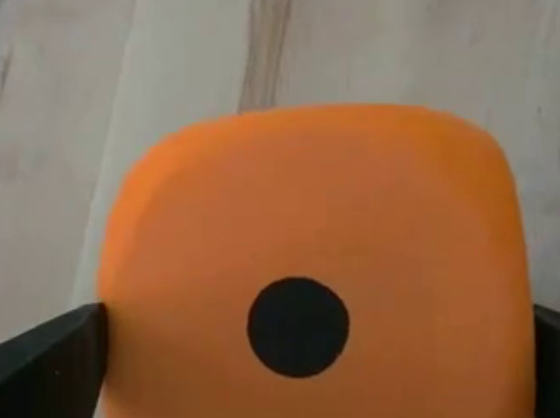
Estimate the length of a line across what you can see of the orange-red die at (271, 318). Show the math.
Actual size ≈ 7.8 cm
Endpoints: (111, 321), (532, 315)
Size in the image = √((532 − 111)² + (321 − 315)²) = 421 px
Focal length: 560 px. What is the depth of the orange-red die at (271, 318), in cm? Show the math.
Depth = focal length × actual size / size in the image = 560 × 7.8 / 421 = 10.4 cm
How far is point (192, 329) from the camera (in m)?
0.103
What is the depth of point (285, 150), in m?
0.103
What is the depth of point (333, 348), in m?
0.101
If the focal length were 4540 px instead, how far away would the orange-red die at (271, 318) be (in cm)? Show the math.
Depth = focal length × actual size / size in the image = 4540 × 7.8 / 421 = 84.1 cm
